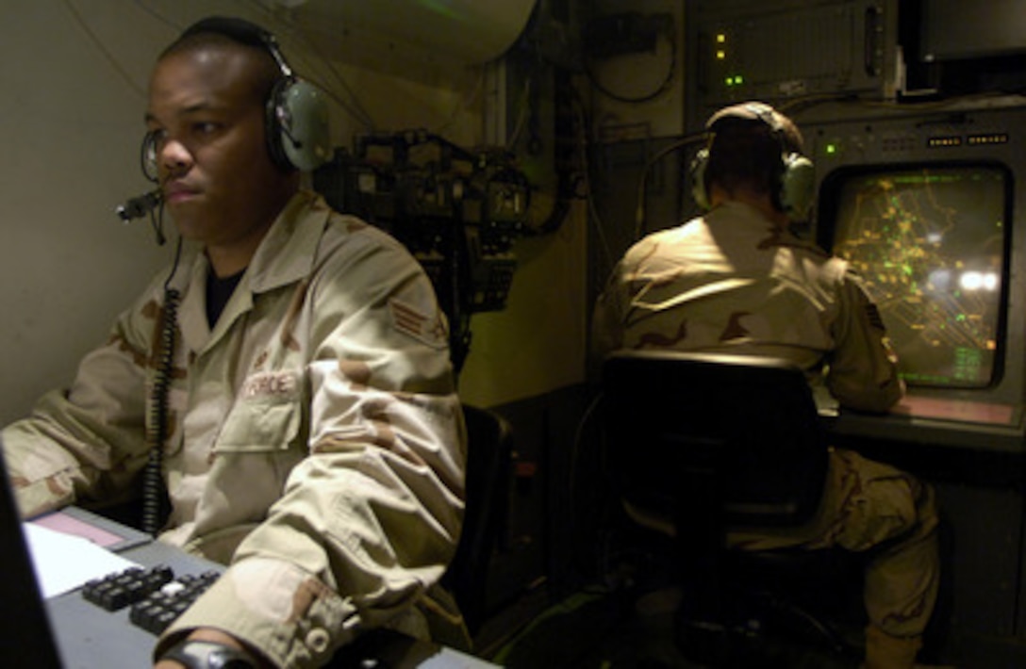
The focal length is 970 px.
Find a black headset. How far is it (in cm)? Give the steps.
Pixel: (281, 105)
Edge pixels: (187, 28), (330, 155)
Span in the image = sqrt((330 - 187)^2 + (155 - 28)^2) = 191 px
True span ≈ 26.3 cm
Depth = focal length * true span / span in the image = 970 * 26.3 / 191 = 133.6 cm
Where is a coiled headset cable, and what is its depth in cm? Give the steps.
Pixel: (161, 411)
Edge pixels: (151, 534), (179, 236)
Span in the image = sqrt((179 - 151)^2 + (534 - 236)^2) = 299 px
True span ≈ 42.7 cm
Depth = focal length * true span / span in the image = 970 * 42.7 / 299 = 138.5 cm
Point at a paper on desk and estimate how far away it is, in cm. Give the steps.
Pixel: (68, 560)
Edge pixels: (29, 551), (133, 565)
Span in the image = sqrt((133 - 29)^2 + (565 - 551)^2) = 105 px
True span ≈ 12.0 cm
Depth = focal length * true span / span in the image = 970 * 12.0 / 105 = 110.9 cm
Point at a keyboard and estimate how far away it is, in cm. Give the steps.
Pixel: (149, 594)
Edge pixels: (83, 596), (217, 579)
Span in the image = sqrt((217 - 83)^2 + (596 - 579)^2) = 135 px
True span ≈ 13.9 cm
Depth = focal length * true span / span in the image = 970 * 13.9 / 135 = 99.9 cm
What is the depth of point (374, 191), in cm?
179.9
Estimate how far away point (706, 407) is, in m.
1.58
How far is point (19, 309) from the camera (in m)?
1.46
